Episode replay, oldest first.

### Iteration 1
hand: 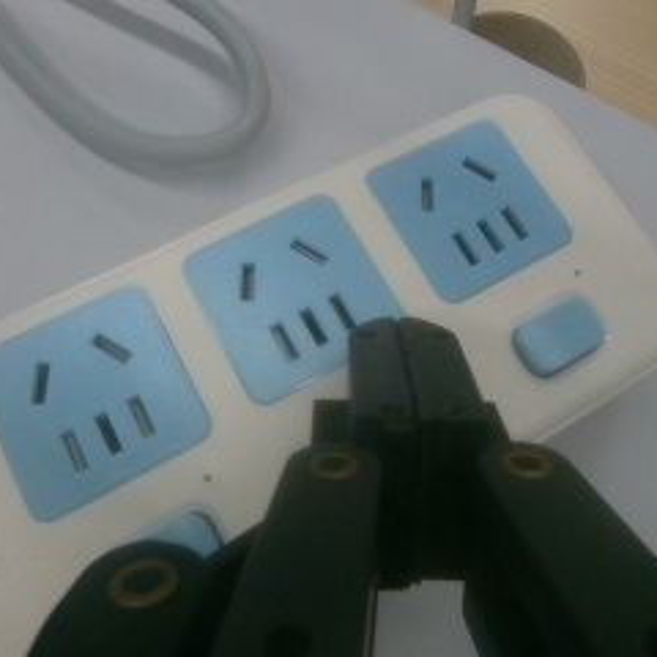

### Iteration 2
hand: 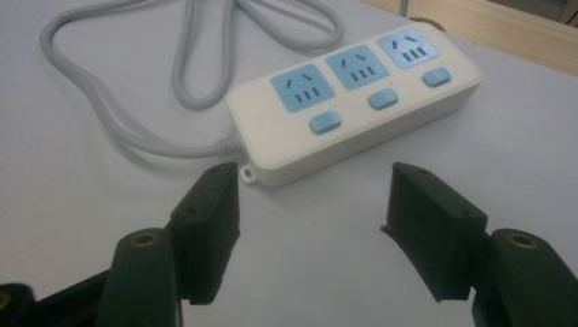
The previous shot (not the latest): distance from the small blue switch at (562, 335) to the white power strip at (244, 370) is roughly 6.2 cm
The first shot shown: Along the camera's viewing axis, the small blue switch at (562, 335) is 11.7 cm out.
